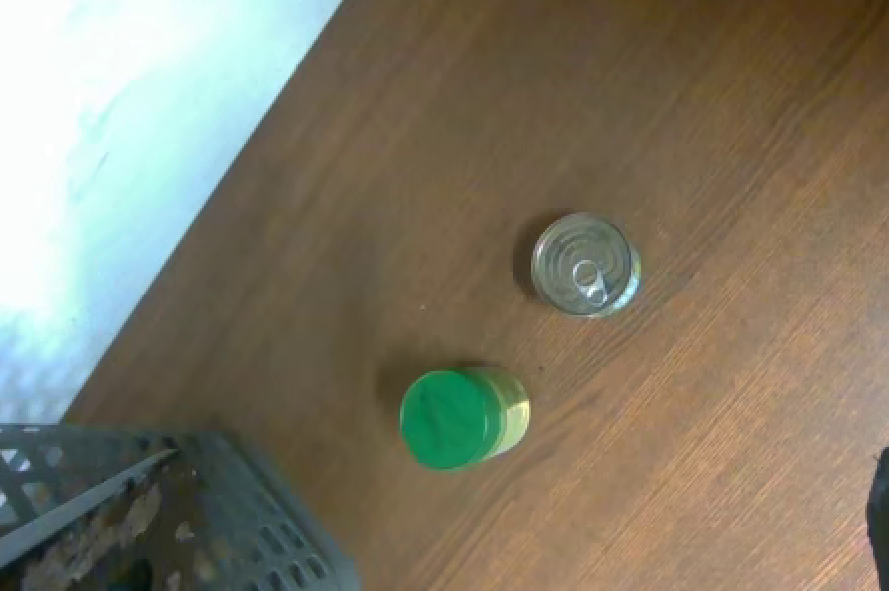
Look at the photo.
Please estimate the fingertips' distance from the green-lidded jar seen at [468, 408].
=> The fingertips are 0.338 meters from the green-lidded jar seen at [468, 408].
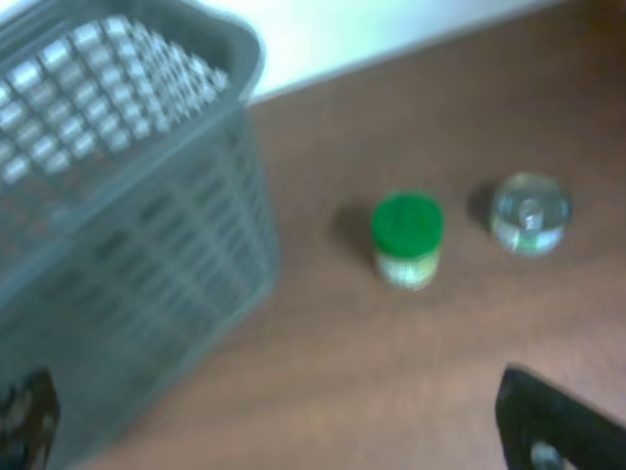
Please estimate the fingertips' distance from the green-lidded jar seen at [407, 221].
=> The fingertips are 0.332 meters from the green-lidded jar seen at [407, 221].
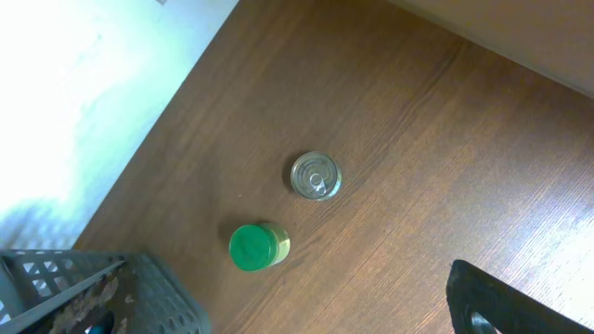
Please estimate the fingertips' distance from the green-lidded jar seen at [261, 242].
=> The fingertips are 0.338 meters from the green-lidded jar seen at [261, 242].
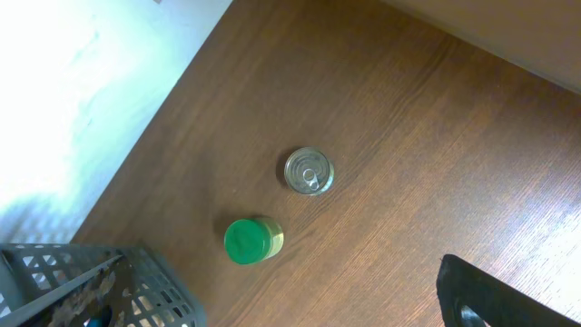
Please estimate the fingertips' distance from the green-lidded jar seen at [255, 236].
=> The fingertips are 0.338 meters from the green-lidded jar seen at [255, 236].
